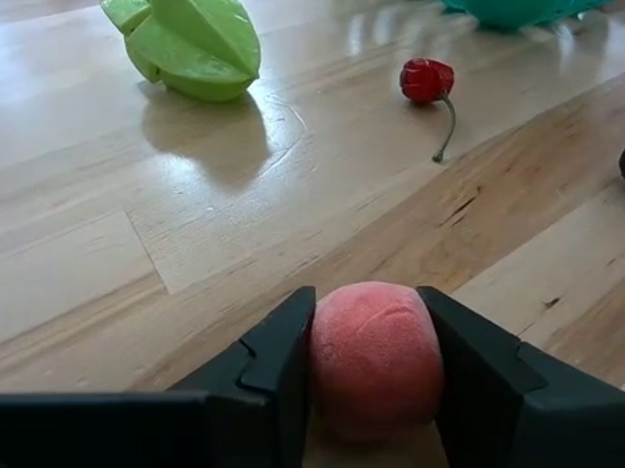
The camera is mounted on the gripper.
Does a 5 centimetres opening suffice to grasp the fuzzy pink-red toy ball at 376,352 across its width? Yes or no? Yes.
If I'm looking through this camera, how far away is the wooden counter at 107,244 (centimeters)? No need to be exact. Roughly 13 centimetres from the viewpoint.
What distance is there between the wooden counter at 107,244 and the fuzzy pink-red toy ball at 376,352 (centimeters)? No need to be exact. 10 centimetres
